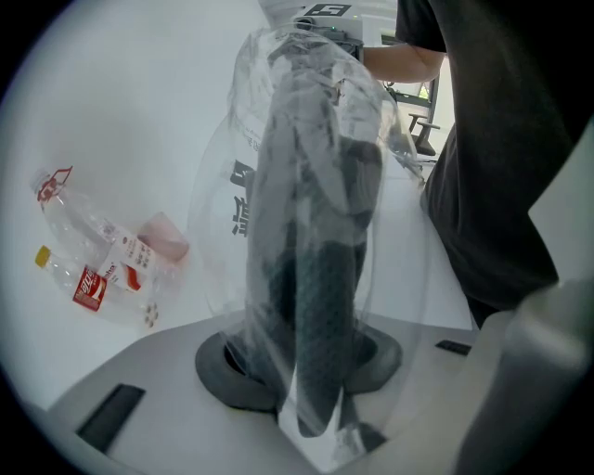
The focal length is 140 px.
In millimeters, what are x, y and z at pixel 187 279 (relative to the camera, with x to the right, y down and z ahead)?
(-229, 90, 239)

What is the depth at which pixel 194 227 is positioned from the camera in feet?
1.05

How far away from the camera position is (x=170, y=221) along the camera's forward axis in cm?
27.1

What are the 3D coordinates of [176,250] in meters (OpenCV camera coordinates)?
(-0.280, 0.032, 0.265)

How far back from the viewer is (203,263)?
26.0 centimetres

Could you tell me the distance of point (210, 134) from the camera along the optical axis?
1.201ft

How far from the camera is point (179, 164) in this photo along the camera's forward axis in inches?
11.24

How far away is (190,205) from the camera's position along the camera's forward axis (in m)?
0.34

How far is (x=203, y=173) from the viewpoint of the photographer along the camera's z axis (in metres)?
0.37

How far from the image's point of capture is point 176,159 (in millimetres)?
273

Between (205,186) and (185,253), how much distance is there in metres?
0.20

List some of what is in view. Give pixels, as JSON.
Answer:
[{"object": "plastic bag", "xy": [221, 218]}]
